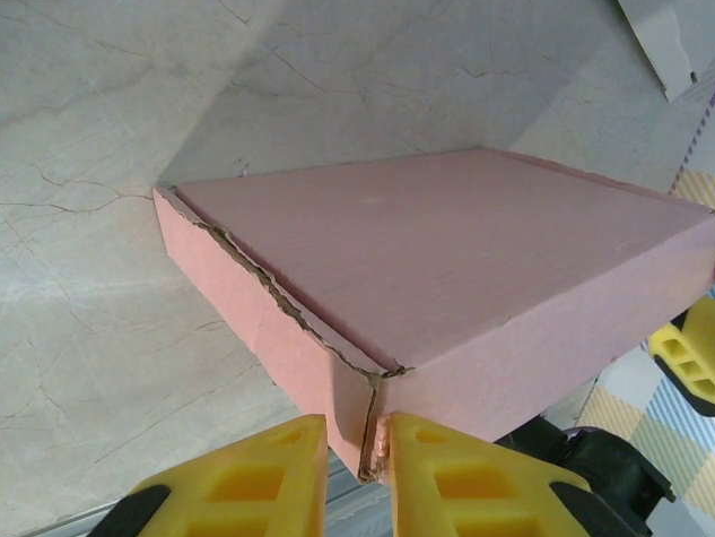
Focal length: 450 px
point (125,199) range from camera (cm): 16
depth of point (651,87) (cm): 41
nearer to lens (point (79,346) / point (171,435)): point (79,346)
